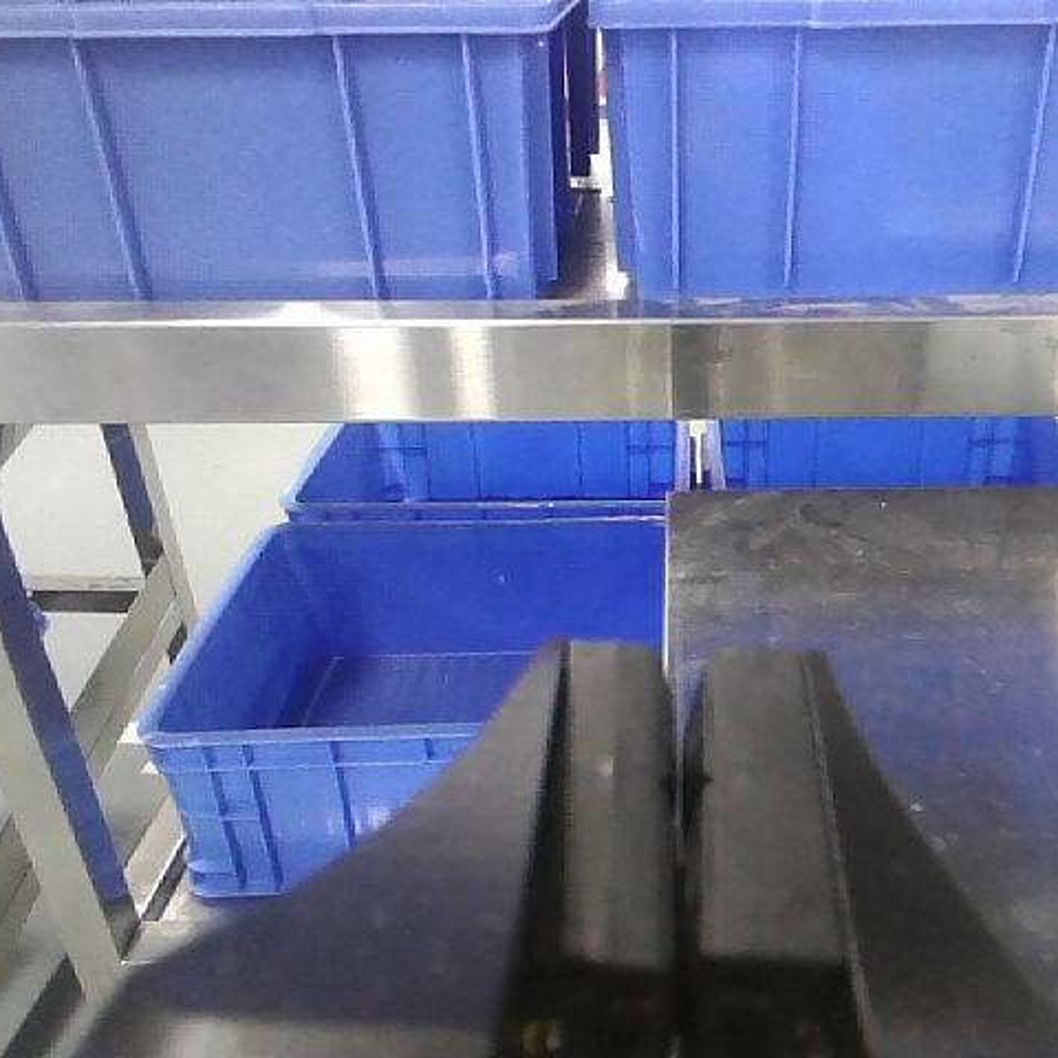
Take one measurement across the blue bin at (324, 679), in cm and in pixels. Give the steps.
True size ≈ 43.8 cm
Edges: (171, 782), (563, 520)
Size in pixels = √((563 − 171)² + (782 − 520)²) = 471 px
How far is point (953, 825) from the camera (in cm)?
39.4
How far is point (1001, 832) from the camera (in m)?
0.39
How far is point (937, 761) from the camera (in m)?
0.42
